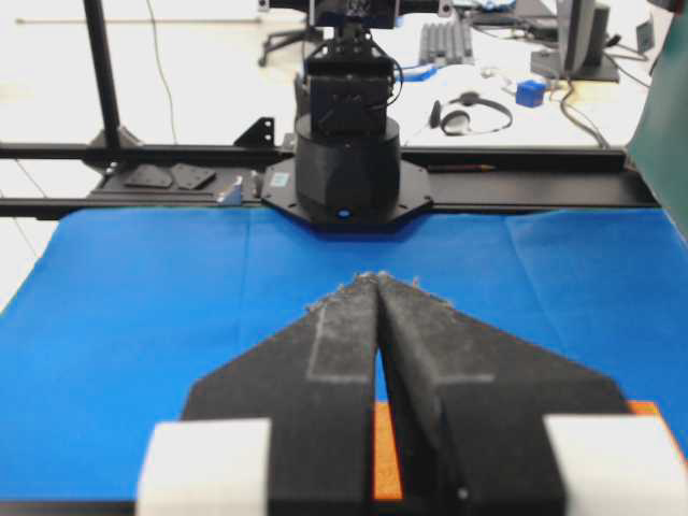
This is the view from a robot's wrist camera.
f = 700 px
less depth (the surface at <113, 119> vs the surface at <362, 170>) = the surface at <362, 170>
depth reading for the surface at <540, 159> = 860 millimetres
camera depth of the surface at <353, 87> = 630 millimetres
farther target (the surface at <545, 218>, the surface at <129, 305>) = the surface at <545, 218>
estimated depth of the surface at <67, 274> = 683 millimetres
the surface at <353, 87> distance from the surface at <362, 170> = 93 millimetres
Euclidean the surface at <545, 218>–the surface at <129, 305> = 448 millimetres
